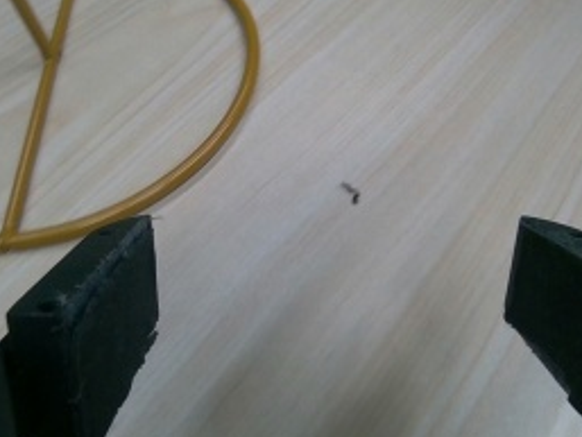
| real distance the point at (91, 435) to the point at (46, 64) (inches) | 6.3 |
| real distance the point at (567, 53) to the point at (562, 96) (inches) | 0.9 |
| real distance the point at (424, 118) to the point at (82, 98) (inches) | 4.9 |
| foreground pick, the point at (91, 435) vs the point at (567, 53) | point at (91, 435) |
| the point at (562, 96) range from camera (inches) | 7.0 |
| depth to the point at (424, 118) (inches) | 6.8 |
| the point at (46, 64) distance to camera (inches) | 7.3 |
